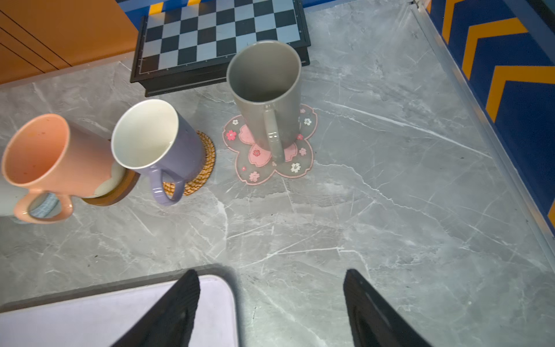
Where's the pink flower coaster at (288, 168) relative to the claw, left or right? -> right
How far in front of the end effector tip, along its axis, is the pink flower coaster at (288, 168)? -> around 19.7 cm
